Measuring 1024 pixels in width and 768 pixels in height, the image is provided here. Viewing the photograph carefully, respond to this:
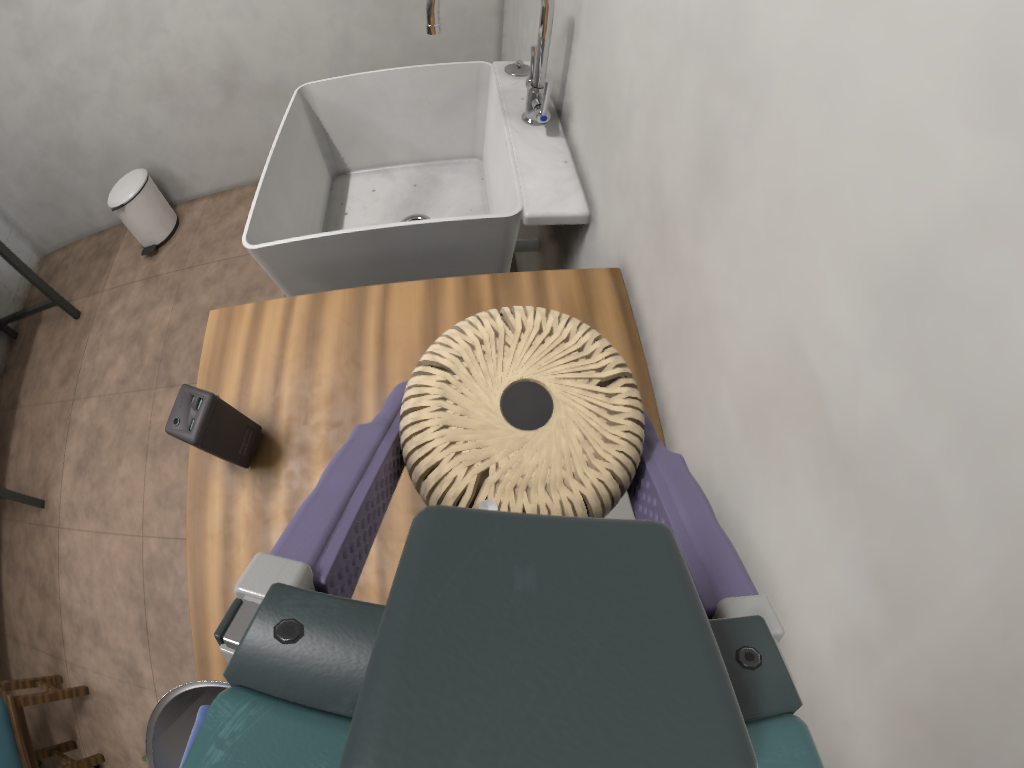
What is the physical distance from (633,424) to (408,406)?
0.202 ft

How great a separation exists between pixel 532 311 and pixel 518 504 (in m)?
0.06

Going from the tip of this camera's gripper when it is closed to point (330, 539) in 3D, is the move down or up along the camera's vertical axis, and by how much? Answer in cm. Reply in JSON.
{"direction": "down", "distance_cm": 2.1}

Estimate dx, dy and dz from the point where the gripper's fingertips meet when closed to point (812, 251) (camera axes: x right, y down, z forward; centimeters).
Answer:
(19.2, -9.7, 6.3)

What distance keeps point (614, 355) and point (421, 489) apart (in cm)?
6.7

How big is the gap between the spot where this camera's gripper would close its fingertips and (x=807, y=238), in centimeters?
22.8

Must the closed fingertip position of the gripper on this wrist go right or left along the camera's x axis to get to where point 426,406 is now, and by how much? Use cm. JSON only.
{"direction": "left", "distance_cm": 2.5}

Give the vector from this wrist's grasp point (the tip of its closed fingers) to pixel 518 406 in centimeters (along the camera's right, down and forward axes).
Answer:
(-0.1, -0.5, -5.1)

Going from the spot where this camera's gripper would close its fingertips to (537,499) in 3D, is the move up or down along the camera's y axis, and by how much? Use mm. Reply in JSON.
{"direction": "down", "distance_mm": 18}

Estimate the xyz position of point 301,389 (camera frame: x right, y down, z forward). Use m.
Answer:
(-0.258, 0.007, 0.500)

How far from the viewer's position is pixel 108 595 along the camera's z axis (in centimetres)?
106.5

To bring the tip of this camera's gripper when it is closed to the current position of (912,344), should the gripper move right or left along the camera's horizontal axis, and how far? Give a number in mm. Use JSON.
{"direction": "right", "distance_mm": 205}

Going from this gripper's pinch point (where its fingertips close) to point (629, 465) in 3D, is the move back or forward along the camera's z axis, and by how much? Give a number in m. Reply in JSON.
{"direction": "back", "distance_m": 0.054}

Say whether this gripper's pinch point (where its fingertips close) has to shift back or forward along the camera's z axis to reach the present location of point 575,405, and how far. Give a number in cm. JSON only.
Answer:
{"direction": "back", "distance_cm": 5.2}

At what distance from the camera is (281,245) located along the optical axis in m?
0.64

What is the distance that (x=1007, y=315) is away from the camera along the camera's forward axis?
0.10 meters

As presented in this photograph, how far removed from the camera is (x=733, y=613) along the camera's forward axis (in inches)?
2.73

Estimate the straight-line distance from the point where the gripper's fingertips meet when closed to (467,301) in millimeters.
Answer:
410

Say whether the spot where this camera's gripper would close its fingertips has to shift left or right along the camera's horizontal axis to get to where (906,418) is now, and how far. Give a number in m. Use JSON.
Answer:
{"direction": "right", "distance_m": 0.208}

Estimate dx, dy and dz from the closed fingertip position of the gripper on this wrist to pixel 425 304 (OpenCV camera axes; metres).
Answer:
(-0.114, -0.113, 0.384)
